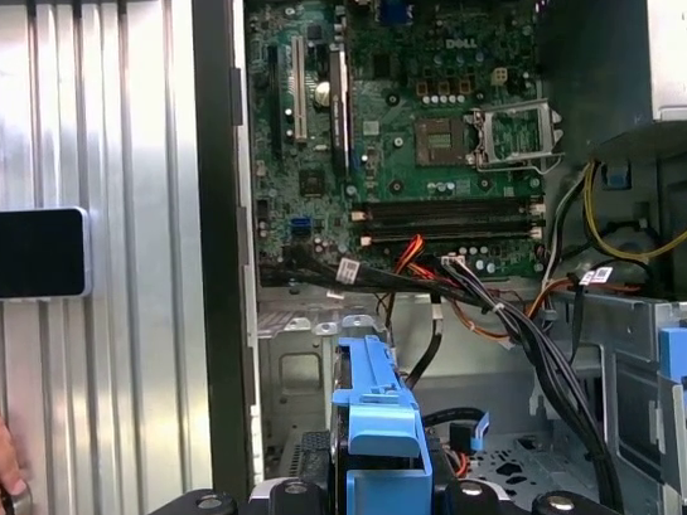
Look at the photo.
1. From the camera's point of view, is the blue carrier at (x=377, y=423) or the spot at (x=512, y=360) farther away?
the spot at (x=512, y=360)
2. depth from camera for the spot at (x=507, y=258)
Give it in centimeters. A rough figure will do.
roughly 43cm
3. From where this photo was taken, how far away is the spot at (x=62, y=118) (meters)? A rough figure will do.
roughly 0.44m
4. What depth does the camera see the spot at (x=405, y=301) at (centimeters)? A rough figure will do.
roughly 44cm
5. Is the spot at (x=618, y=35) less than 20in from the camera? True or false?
true
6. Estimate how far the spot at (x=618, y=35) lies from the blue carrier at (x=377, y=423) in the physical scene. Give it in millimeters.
roughly 317mm
